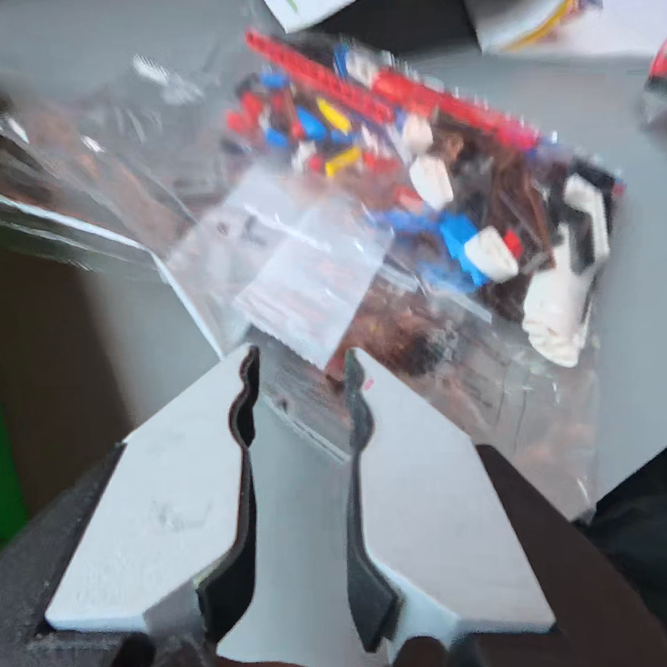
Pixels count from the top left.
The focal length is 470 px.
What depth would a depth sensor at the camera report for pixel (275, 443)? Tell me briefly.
193 millimetres.

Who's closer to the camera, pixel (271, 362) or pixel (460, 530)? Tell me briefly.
Pixel (460, 530) is closest.

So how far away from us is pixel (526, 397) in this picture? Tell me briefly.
I'd estimate 223 millimetres.

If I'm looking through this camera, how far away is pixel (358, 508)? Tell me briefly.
Estimated at 77 millimetres.

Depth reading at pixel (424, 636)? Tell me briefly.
Estimated at 57 millimetres.

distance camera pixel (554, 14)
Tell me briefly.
Its depth is about 344 millimetres.

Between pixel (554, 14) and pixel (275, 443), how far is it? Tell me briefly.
approx 335 millimetres

